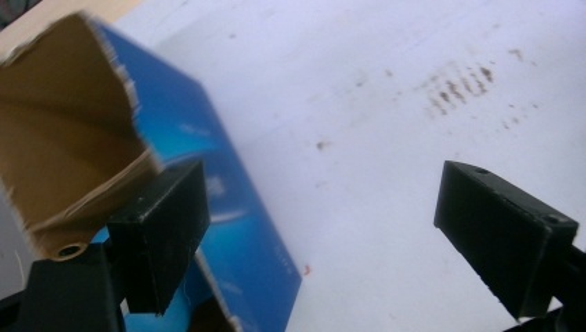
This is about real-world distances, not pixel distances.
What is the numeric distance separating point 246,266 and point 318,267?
127 millimetres

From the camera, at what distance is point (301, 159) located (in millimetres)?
324

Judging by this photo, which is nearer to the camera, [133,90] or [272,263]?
[133,90]

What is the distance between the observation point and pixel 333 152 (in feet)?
1.049

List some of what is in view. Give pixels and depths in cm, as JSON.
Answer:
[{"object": "box", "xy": [238, 234], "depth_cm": 23.5}]

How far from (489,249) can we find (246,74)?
0.977ft

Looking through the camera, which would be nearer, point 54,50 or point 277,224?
point 54,50

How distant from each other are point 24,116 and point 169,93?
10.3cm

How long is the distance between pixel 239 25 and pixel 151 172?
216 mm

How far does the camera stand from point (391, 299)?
318mm

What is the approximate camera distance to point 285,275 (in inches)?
11.32

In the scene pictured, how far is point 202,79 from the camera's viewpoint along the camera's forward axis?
13.26 inches

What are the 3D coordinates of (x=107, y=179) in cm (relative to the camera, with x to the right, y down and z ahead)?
(-16.2, 1.1, 26.0)

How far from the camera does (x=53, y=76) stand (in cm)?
21.0

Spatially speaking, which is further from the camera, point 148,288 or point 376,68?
point 376,68

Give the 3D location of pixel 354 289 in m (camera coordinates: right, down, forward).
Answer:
(0.066, 0.133, 0.322)

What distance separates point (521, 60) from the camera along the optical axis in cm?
29.4

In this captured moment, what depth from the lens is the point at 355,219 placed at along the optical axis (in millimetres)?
319
